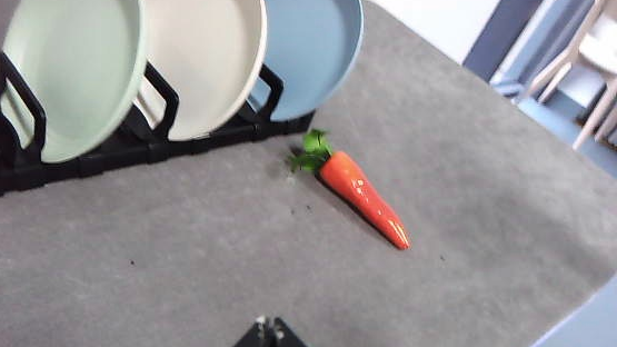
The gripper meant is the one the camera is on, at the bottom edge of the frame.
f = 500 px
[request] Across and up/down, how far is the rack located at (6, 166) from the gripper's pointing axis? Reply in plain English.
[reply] The alignment correction needed for the rack located at (6, 166) in the gripper frame is 23.4 centimetres left and 3.0 centimetres down.
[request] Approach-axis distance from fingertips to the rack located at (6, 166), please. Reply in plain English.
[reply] Moving straight along its axis, the tool tip reaches the level of the rack located at (6, 166) after 32.8 centimetres.
